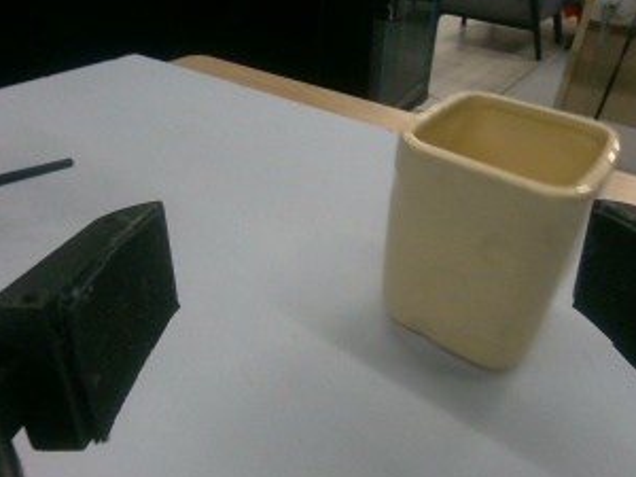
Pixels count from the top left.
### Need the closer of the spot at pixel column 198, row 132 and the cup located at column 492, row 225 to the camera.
The cup located at column 492, row 225

